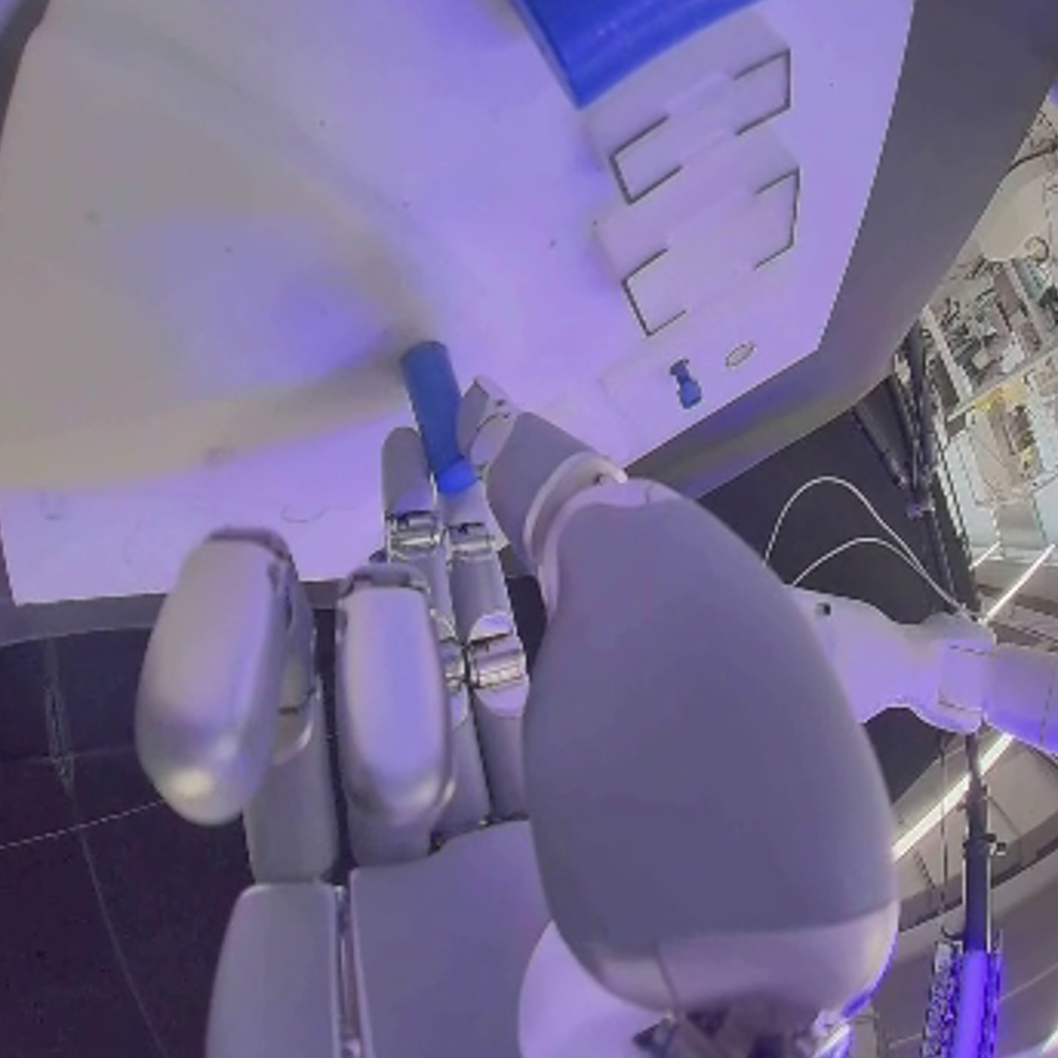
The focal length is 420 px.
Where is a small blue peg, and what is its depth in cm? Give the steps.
Location: (432, 416)
Opposite edges: (419, 343), (460, 487)
Size in pixels = √((460 − 419)² + (487 − 343)²) = 150 px
Actual size ≈ 4.5 cm
Depth = focal length × actual size / size in pixels = 420 × 4.5 / 150 = 12.6 cm
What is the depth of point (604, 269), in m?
0.14
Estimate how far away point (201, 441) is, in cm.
11.6
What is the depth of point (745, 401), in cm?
35.2
